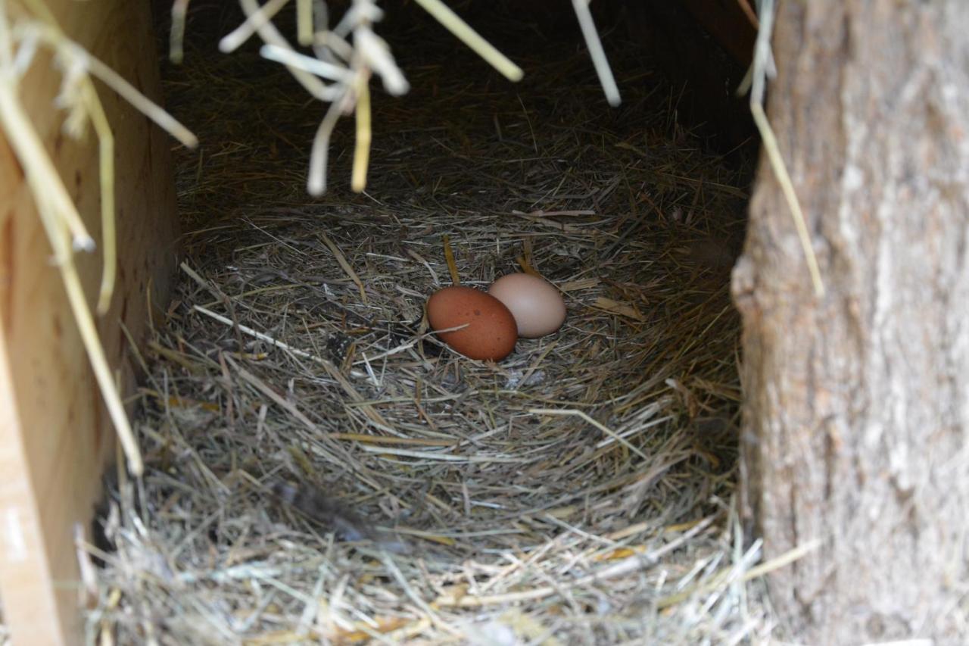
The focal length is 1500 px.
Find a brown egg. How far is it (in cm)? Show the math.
Pixel: (478, 320)
Edges: (429, 298), (514, 346)
Size in the image = √((514 − 429)² + (346 − 298)²) = 98 px
Physical size ≈ 5.5 cm
Depth = focal length × physical size ÷ size in the image = 1500 × 5.5 ÷ 98 = 84.2 cm
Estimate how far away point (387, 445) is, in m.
0.79
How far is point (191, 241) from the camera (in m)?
0.90
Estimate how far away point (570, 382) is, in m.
0.84
